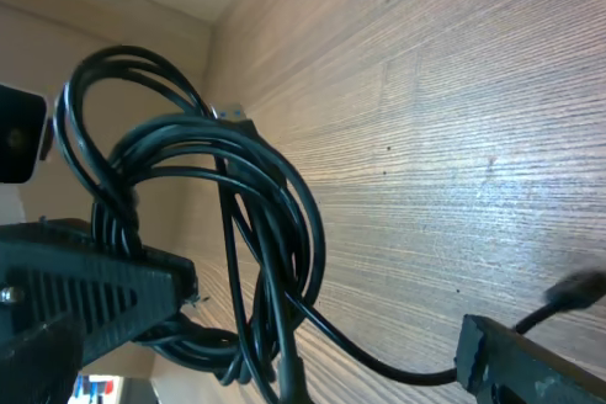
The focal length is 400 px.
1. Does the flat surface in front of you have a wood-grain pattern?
Yes, it does
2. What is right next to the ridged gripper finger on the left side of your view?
A coiled black cable
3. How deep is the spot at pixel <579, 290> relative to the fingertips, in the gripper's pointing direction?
Approx. 6.9 centimetres.
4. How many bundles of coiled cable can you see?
One
